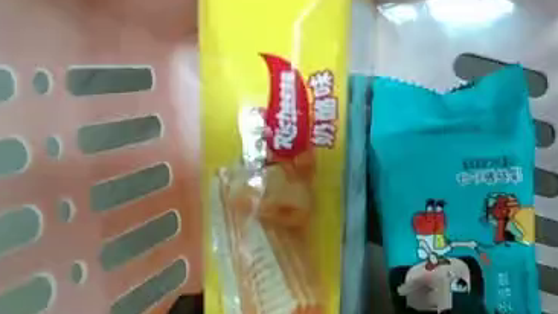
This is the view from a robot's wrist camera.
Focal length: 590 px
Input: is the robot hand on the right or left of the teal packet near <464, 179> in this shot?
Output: Left.
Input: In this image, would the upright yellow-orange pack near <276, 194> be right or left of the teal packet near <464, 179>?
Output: Left.
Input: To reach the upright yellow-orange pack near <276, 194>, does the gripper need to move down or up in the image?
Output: Up.
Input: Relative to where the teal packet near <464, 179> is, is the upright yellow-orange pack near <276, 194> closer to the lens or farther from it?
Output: Closer.
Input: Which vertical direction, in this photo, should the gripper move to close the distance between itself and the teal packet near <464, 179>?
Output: Up.
